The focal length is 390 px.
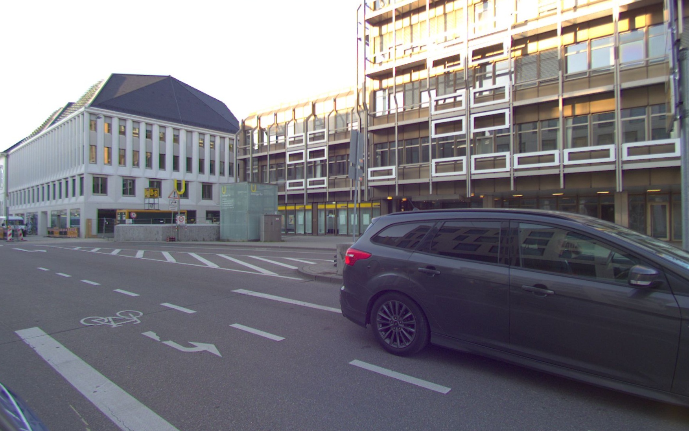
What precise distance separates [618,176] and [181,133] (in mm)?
44021

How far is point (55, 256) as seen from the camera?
1543cm

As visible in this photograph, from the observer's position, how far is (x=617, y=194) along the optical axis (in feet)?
77.9

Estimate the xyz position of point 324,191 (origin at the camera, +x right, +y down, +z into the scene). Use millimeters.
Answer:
(-1815, -2030, 34431)

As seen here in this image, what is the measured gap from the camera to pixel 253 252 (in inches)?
724

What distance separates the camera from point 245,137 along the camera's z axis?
139 ft

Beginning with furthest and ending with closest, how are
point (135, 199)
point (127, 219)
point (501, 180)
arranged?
point (135, 199) → point (127, 219) → point (501, 180)

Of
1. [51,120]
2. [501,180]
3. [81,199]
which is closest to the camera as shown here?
[501,180]

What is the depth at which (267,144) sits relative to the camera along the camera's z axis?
38786 millimetres

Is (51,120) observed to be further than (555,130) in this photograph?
Yes

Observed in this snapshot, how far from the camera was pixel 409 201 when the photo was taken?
3507 centimetres

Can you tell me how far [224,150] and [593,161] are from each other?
142ft

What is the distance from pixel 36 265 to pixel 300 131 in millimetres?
27579

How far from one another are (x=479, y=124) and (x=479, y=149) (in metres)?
1.54

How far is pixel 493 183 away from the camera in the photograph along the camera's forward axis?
24888 mm

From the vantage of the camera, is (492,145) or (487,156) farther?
(492,145)

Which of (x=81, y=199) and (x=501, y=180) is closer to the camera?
(x=501, y=180)

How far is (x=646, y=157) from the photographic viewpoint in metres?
19.8

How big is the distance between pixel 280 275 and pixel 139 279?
11.0ft

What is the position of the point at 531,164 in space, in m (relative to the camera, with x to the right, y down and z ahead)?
(10.52, -2.78, 22.66)

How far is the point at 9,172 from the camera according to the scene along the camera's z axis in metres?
63.6

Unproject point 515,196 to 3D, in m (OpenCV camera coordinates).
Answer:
(12.36, -1.32, 28.97)

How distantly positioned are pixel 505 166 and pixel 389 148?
27.2ft
